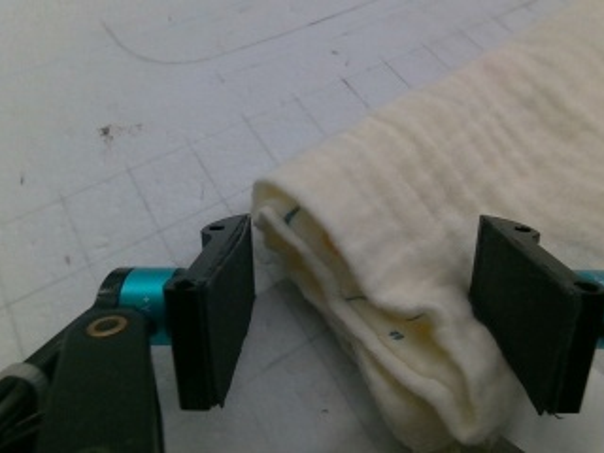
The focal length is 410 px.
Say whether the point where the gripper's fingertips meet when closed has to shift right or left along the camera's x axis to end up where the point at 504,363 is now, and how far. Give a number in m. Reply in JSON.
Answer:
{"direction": "right", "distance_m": 0.023}

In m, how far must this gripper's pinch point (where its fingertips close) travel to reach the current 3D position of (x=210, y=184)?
0.05

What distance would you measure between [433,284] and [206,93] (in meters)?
0.10

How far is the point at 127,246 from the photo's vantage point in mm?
115

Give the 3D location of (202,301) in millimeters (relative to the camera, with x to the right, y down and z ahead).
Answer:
(-15, 12, 64)

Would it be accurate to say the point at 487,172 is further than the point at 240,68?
No

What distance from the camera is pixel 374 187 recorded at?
89 millimetres

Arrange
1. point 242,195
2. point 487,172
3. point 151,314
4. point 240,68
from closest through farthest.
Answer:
point 151,314 → point 487,172 → point 242,195 → point 240,68

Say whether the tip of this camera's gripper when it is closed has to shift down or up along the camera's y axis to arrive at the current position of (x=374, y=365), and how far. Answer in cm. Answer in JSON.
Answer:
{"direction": "down", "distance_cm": 2.0}

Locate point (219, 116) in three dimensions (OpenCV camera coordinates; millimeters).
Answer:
(-27, -37, 139)

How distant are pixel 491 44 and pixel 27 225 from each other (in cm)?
17.5

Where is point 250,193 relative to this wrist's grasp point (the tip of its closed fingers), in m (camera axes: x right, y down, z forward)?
(-0.031, -0.017, 0.011)

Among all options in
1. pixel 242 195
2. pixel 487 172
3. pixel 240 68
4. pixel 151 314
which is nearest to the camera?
pixel 151 314

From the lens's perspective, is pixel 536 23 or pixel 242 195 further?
pixel 536 23

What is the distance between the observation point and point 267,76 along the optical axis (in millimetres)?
148

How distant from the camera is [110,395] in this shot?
0.05 m

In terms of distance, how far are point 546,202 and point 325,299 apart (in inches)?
2.48

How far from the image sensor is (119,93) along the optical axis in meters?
0.14

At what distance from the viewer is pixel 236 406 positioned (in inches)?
3.78

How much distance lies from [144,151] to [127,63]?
0.04 meters

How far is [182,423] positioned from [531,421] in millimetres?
78

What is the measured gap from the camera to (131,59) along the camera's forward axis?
151 millimetres

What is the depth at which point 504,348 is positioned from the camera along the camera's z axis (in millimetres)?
75

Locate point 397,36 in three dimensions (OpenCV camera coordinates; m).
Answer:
(0.038, -0.076, 0.161)

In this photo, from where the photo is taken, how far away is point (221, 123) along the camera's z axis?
13.7 cm

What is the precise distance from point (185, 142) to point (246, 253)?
0.202 ft

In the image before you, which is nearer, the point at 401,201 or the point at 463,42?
the point at 401,201
